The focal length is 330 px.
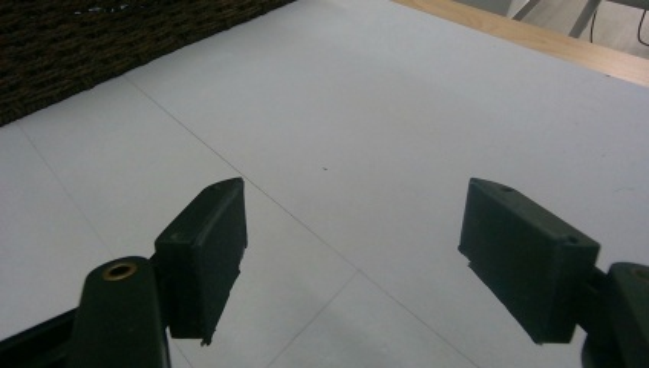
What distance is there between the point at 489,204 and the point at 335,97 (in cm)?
21.7

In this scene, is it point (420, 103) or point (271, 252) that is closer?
point (271, 252)

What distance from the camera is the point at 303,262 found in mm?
191

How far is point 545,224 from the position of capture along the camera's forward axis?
7.3cm

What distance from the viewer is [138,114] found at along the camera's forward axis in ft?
0.911

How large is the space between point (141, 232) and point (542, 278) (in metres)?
0.209

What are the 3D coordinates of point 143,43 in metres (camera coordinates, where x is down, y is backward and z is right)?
(-0.133, -0.314, -0.172)

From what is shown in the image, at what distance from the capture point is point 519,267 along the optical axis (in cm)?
7.8

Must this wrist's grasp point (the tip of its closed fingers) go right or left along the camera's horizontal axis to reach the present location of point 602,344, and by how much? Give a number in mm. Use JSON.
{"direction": "right", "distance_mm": 44}

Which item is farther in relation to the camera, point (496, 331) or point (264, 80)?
point (264, 80)

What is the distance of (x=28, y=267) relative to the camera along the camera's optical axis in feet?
0.630

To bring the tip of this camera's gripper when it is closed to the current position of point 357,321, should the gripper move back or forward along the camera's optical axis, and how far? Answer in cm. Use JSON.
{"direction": "forward", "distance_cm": 5.7}

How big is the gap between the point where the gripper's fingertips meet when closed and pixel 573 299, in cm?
6.4

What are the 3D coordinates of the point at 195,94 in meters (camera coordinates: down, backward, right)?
(-0.079, -0.293, -0.114)

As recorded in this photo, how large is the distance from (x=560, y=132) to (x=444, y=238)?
0.143 meters

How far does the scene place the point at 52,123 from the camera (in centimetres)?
27.2

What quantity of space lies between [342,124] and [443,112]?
0.084 m

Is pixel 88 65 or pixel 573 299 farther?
pixel 88 65

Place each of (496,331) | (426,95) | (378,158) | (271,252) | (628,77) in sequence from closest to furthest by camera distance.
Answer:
1. (496,331)
2. (271,252)
3. (378,158)
4. (426,95)
5. (628,77)

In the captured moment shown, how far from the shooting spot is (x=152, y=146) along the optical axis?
253mm

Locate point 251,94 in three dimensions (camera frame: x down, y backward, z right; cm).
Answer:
(-7.8, -29.2, -6.3)

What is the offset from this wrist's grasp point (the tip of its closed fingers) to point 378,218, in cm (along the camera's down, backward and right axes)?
(1.5, -9.7, 2.6)

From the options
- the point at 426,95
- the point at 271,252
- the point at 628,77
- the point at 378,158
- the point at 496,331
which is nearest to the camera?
the point at 496,331

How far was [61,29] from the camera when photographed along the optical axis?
266mm

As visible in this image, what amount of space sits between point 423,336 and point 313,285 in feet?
0.201

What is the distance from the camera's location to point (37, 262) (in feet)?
0.636

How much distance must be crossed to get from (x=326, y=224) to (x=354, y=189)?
33 mm
